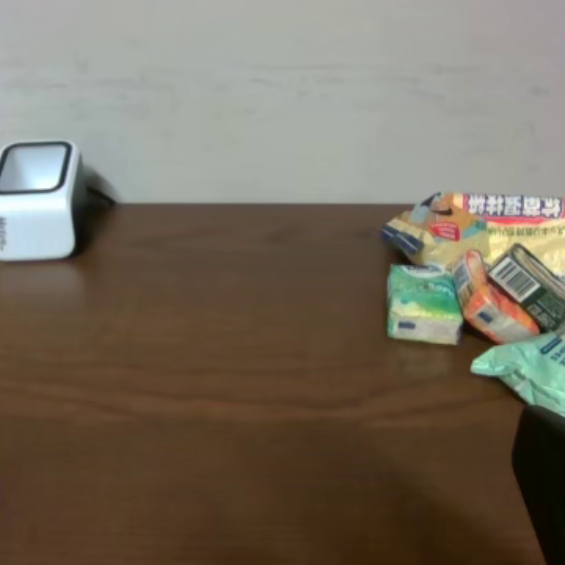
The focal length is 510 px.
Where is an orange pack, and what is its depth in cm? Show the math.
Position in the image: (498, 316)
Edges: (468, 319), (502, 292)
Size in pixels = √((502 − 468)² + (319 − 292)²) = 43 px
Actual size ≈ 3.3 cm
Distance from the camera = focal length × actual size ÷ size in pixels = 510 × 3.3 ÷ 43 = 39.1 cm
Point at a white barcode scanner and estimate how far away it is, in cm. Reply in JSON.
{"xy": [33, 196], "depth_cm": 47.5}
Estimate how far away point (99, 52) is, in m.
0.534
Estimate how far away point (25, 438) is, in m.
0.316
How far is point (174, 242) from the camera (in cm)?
53.8
